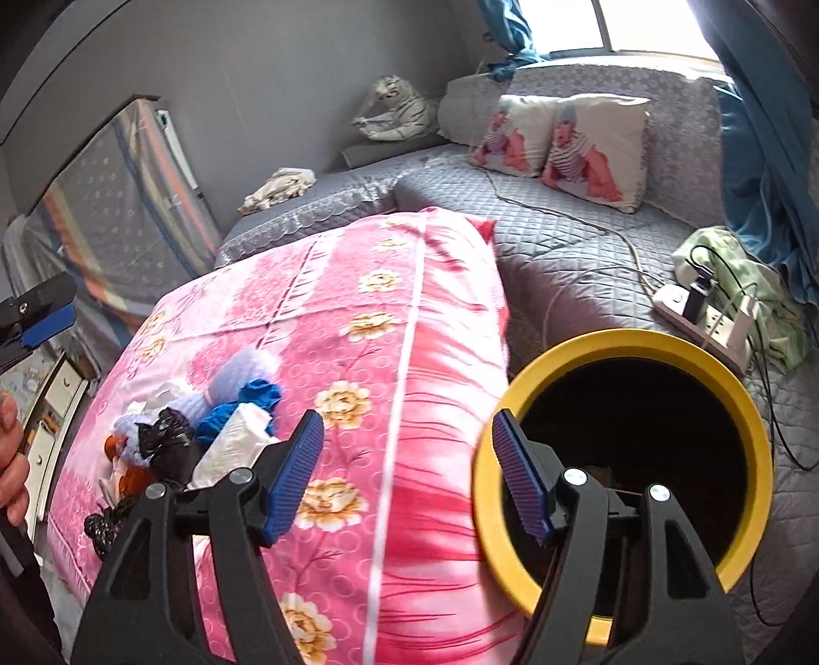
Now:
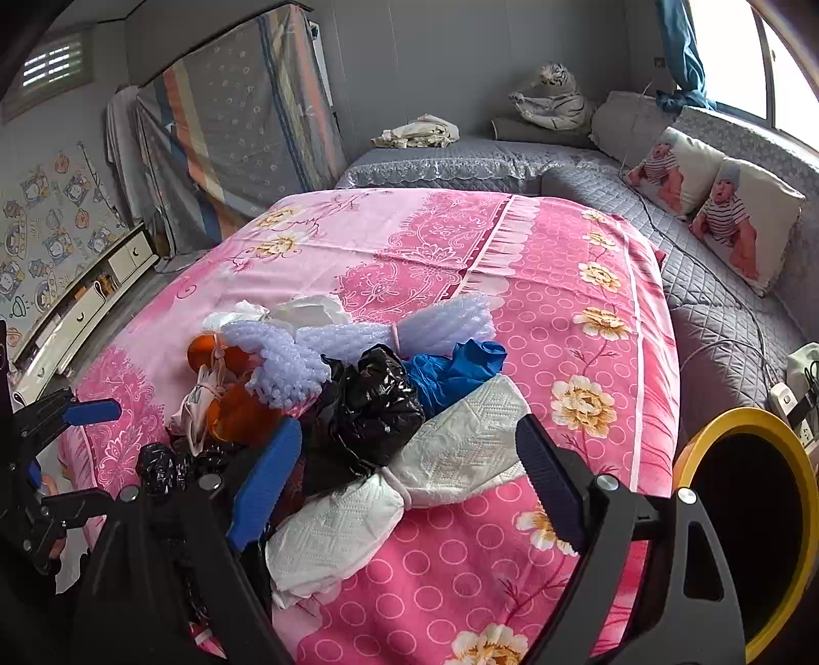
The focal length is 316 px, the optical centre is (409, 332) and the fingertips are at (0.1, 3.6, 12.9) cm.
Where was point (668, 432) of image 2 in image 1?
[448, 400]
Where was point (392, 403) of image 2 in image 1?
[167, 441]
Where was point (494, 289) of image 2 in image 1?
[287, 331]
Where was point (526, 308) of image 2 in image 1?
[306, 338]
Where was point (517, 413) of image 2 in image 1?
[242, 428]
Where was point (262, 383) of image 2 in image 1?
[129, 454]
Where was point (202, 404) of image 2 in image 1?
[116, 482]
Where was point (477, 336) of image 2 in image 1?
[251, 378]
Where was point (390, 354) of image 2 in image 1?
[169, 411]
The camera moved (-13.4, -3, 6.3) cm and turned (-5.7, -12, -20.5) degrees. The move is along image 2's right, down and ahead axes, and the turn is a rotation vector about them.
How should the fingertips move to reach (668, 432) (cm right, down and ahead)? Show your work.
Match in image 1: (448, 400)
Lens distortion: too large to triangulate
Depth ≈ 16.9 cm
Right of the camera ≈ 19.7 cm
Down from the camera ≈ 7.6 cm
Offset = (right, down, depth) − fingertips = (19.7, 7.6, 16.9) − (0.1, 3.6, 12.9) = (19.6, 4.0, 4.0) cm
Between the fingers? no
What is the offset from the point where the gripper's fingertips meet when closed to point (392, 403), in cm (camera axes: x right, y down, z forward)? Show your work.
Match in image 1: (167, 441)
Lens distortion: too large to triangulate
Depth ≈ 13.5 cm
Right of the camera = (x − centre x) × depth ÷ focal length = (392 − 409) × 13.5 ÷ 316 = -0.7 cm
Down from the camera = (y − centre y) × depth ÷ focal length = (403 − 332) × 13.5 ÷ 316 = 3.0 cm
Offset = (right, down, depth) − fingertips = (-0.7, 3.0, 13.5) − (0.1, 3.6, 12.9) = (-0.8, -0.6, 0.6) cm
Between the fingers? maybe
